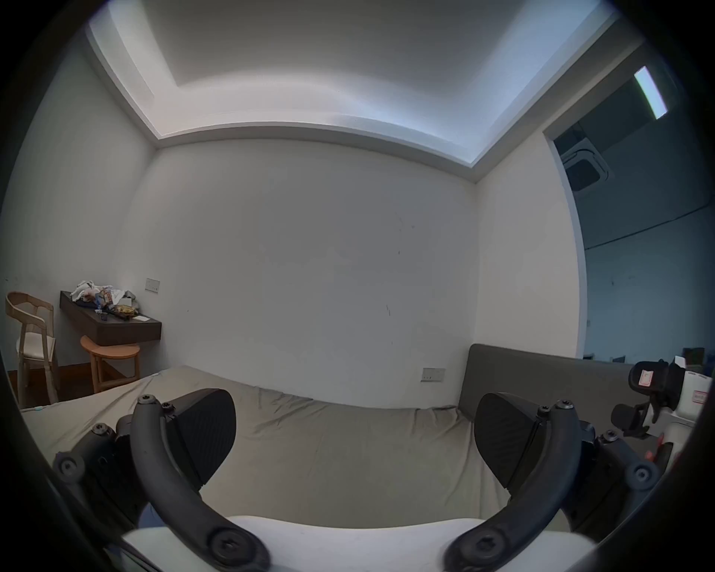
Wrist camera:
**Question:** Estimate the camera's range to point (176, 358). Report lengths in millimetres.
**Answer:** That's 1109 millimetres.

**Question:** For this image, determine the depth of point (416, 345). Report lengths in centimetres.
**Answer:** Maybe 133.2 centimetres.

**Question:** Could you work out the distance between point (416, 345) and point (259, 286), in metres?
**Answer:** That's roughly 1.089 metres.

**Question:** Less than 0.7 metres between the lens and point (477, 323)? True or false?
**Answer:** false

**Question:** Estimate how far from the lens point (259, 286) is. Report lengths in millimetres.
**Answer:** I'd estimate 1259 millimetres.

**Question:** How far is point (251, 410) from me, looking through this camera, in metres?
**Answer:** 0.874 metres from the camera.

